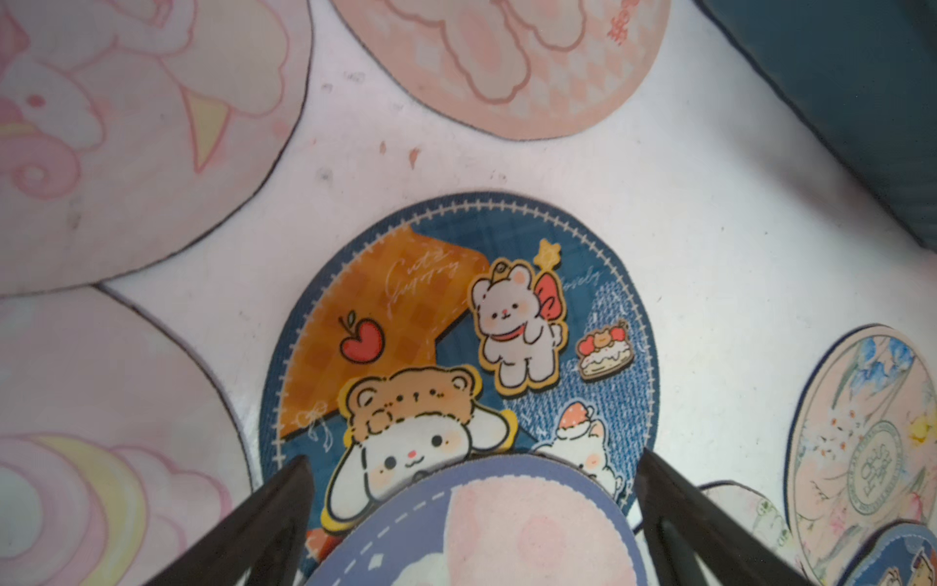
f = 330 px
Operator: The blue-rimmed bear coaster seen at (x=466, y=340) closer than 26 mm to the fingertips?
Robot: No.
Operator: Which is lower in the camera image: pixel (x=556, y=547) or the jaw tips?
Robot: Pixel (x=556, y=547).
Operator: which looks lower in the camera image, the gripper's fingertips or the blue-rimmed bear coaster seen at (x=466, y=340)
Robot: The gripper's fingertips.
